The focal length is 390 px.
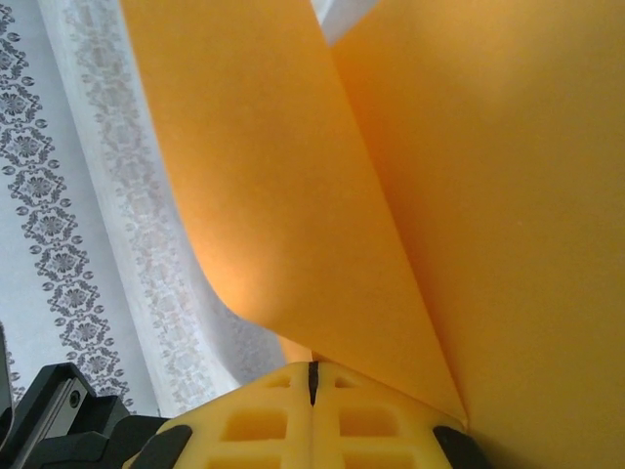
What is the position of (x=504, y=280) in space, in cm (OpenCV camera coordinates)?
(3.5, 0.8, 7.0)

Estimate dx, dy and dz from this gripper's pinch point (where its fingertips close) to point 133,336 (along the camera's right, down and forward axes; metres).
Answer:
(-0.308, 0.132, 0.561)

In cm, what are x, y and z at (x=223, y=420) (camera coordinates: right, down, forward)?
(-1.6, 3.2, 6.6)

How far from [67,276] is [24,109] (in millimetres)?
251

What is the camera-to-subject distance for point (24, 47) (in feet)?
1.77

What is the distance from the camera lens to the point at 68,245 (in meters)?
0.59

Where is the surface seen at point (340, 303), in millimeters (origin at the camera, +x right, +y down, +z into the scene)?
(6, 14, 85)

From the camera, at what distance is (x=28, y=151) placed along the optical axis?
55.5 cm

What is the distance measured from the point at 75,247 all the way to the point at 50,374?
541mm

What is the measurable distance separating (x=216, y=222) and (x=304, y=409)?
46 mm

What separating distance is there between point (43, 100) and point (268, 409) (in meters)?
0.67

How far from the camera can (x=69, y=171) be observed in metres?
0.58

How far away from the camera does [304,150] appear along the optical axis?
0.09 meters

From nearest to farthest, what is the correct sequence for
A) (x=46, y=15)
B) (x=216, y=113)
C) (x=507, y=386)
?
(x=507, y=386) → (x=216, y=113) → (x=46, y=15)

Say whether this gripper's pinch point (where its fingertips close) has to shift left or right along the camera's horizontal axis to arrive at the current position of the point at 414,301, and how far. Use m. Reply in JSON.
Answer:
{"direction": "right", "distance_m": 0.021}

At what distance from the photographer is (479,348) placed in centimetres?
7.2

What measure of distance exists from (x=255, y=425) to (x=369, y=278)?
37mm

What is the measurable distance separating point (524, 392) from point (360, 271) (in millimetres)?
37

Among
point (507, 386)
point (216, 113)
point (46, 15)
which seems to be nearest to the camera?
point (507, 386)

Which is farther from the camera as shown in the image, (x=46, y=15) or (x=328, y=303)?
(x=46, y=15)

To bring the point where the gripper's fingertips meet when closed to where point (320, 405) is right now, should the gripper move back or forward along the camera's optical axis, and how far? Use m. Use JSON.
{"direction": "back", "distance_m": 0.023}

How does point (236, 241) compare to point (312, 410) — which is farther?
point (236, 241)

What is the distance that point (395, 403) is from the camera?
71mm

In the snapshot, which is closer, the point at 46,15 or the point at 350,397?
the point at 350,397

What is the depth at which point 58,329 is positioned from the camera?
59.6cm

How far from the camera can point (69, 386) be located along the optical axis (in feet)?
0.46

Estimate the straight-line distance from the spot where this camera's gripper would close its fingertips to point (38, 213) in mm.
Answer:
633
